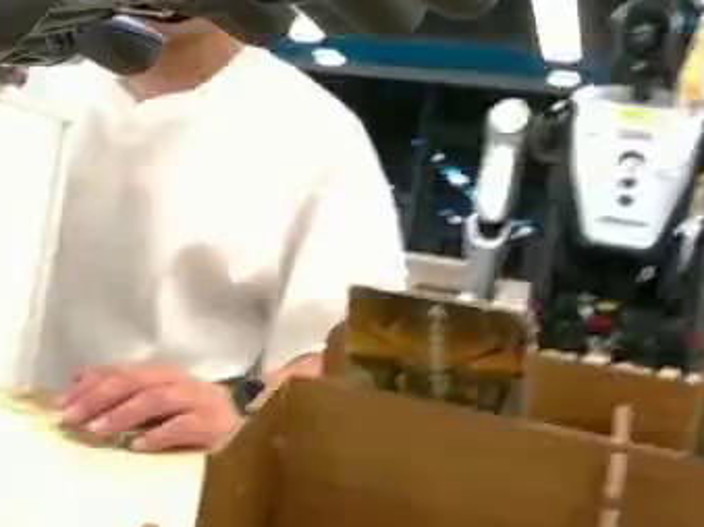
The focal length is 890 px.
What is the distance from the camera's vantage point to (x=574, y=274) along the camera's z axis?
1868mm

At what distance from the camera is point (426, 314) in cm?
22.8

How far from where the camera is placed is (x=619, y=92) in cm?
177.1

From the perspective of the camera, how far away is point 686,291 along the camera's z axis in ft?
6.064

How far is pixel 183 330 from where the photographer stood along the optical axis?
2.515ft
